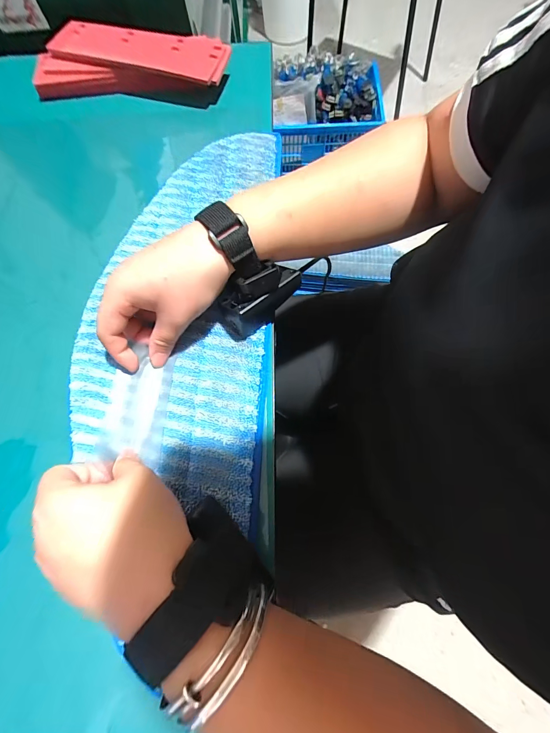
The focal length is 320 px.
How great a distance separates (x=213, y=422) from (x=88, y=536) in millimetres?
110

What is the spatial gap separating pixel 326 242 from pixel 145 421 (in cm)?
20.7

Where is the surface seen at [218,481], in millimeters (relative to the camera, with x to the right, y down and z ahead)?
(-42, 85, 236)

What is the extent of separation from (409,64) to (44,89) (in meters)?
1.77

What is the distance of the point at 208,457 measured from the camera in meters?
0.24

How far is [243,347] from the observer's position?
0.27 metres

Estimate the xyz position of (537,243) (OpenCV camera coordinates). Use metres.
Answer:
(0.123, -0.058, 0.149)

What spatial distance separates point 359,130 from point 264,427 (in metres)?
1.33

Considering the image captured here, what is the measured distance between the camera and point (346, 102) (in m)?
1.16

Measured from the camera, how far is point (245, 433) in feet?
0.82

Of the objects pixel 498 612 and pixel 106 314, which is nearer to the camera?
pixel 498 612

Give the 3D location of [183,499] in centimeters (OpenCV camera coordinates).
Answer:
(-6.7, 9.8, 23.5)

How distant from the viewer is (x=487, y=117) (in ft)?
0.66

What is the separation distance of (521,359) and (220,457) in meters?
0.20

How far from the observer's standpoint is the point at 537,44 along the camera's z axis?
169mm

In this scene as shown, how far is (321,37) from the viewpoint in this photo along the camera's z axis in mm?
2027

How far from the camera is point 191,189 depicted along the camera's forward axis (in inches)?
13.23

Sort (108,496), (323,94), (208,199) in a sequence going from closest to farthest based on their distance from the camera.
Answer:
(108,496), (208,199), (323,94)

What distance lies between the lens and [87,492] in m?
0.18

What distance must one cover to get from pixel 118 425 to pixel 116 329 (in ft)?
0.25

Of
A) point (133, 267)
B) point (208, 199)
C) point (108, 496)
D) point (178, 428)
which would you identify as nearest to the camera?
point (108, 496)

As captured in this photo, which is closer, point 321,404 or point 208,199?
point 208,199
